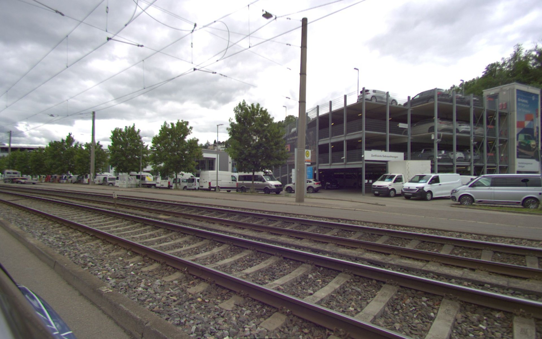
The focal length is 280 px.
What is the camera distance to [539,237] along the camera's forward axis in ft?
23.2

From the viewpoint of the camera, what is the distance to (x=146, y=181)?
39.5 metres

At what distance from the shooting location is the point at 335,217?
1021cm

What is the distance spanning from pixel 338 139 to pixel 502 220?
18.5 meters

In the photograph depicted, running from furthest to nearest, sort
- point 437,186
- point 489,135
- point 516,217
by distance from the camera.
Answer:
point 489,135, point 437,186, point 516,217

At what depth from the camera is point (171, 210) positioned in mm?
10449

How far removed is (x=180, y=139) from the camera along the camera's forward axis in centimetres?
3235

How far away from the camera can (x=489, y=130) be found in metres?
28.5

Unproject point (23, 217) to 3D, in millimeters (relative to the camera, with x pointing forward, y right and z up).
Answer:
(9241, -7994, -1554)

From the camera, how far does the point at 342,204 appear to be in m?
16.3

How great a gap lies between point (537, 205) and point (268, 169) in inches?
703

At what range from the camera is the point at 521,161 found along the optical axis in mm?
29587

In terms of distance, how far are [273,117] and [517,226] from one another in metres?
16.9

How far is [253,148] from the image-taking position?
23.4 metres

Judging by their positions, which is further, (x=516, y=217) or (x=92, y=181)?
(x=92, y=181)

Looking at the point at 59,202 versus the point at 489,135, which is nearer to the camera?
the point at 59,202

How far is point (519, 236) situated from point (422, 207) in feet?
30.8

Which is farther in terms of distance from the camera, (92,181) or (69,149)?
(69,149)

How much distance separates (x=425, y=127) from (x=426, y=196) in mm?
10102

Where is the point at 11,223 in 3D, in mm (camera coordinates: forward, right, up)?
(7476, -6786, -1407)

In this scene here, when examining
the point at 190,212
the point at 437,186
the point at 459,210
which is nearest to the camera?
the point at 190,212

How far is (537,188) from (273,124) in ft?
55.3

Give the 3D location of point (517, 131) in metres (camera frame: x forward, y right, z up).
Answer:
(29.34, 26.14, 3.72)
